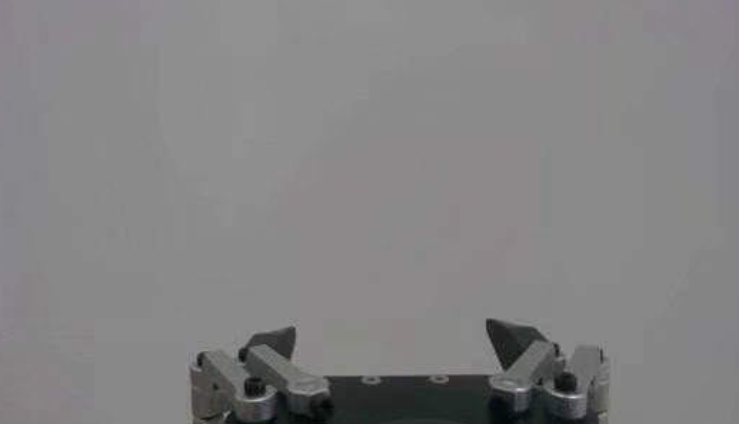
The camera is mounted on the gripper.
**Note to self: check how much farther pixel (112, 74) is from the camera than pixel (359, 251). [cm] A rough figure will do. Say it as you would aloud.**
Twenty-two centimetres

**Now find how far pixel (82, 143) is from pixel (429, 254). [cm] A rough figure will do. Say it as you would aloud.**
Sixty-five centimetres

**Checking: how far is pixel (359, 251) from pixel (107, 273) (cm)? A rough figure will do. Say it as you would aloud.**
Forty-one centimetres

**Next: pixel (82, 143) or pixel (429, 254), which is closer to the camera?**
Pixel (429, 254)

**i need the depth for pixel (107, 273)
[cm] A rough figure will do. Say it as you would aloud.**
Seventy-two centimetres

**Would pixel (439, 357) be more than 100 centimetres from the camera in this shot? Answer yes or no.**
No

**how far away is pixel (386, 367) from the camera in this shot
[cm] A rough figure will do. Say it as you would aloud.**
Fifty-four centimetres

